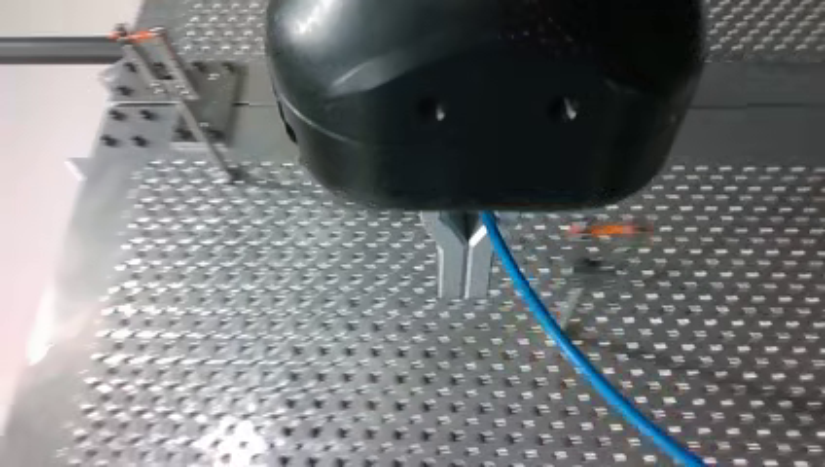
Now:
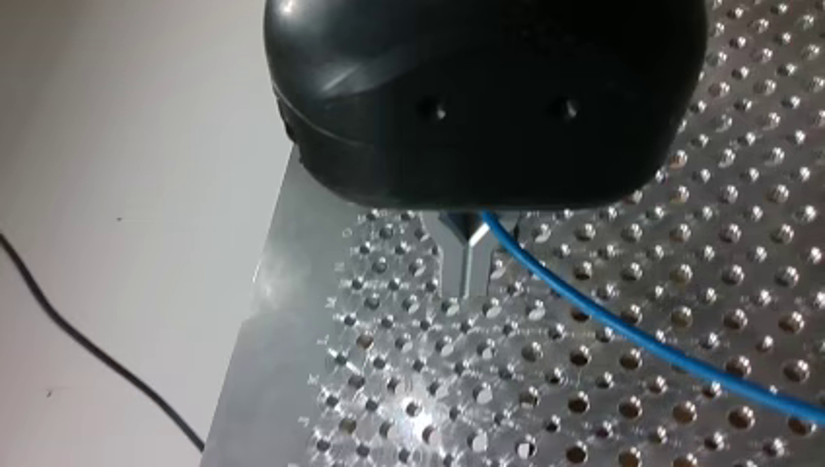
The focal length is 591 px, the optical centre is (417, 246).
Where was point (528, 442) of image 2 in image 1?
out of view
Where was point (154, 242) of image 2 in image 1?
out of view
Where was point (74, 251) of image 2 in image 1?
out of view
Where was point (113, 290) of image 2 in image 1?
out of view
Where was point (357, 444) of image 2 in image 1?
out of view
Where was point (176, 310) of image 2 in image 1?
out of view
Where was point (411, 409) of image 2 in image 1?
out of view
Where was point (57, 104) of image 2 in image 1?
out of view
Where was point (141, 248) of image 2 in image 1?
out of view
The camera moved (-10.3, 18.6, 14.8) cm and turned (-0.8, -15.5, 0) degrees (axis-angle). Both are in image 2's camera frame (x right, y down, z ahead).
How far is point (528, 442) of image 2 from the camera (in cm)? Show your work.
Match in image 1: out of view, so can't triangulate
Depth ≈ 24.6 cm
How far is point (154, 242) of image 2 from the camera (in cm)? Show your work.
Match in image 1: out of view, so can't triangulate
Depth ≈ 119.6 cm
